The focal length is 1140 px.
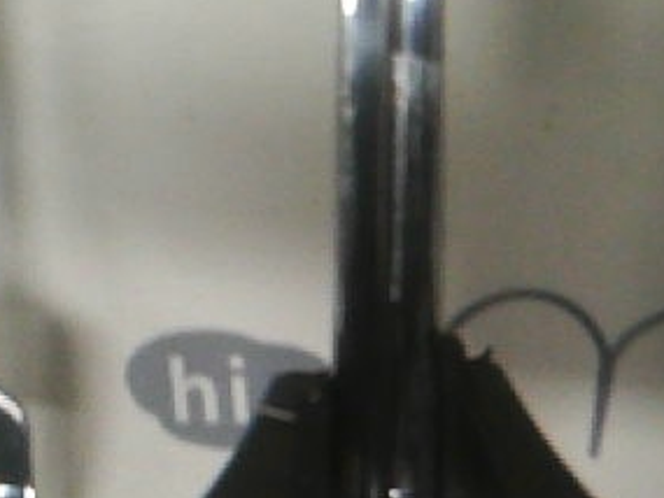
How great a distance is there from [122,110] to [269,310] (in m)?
0.034

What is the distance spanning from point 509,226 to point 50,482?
79 mm

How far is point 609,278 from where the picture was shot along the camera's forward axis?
15.3 centimetres

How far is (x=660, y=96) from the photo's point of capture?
143mm

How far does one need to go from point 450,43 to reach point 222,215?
0.039 metres

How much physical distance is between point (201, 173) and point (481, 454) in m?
0.073

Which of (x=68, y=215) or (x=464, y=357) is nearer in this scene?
(x=464, y=357)

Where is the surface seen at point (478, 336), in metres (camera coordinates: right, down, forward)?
(0.020, 0.012, 0.158)

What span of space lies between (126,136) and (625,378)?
0.075 metres

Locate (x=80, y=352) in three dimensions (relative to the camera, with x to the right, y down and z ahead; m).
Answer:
(-0.036, 0.015, 0.167)

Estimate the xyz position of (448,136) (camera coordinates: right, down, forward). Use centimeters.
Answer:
(1.5, -1.5, 14.9)

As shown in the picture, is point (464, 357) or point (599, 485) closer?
point (464, 357)

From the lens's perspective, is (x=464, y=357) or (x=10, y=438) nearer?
(x=464, y=357)

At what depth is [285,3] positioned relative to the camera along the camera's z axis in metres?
0.145

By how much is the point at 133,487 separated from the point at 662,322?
80 mm

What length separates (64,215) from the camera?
0.525 feet

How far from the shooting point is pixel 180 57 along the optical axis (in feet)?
0.492

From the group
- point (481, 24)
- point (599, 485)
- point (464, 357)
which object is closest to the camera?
point (464, 357)

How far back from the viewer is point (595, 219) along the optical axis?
5.91 inches

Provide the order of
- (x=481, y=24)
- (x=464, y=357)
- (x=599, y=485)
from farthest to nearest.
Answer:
(x=599, y=485) → (x=481, y=24) → (x=464, y=357)

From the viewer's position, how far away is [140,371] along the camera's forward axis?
167 mm

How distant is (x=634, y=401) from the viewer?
0.519 ft

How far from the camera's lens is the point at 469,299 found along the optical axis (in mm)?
156
